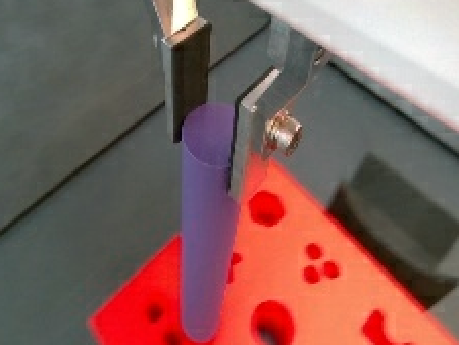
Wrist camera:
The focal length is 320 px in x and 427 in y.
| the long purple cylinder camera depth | 17.0 cm |
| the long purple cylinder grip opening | 3.0 cm |
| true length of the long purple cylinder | 15.7 cm |
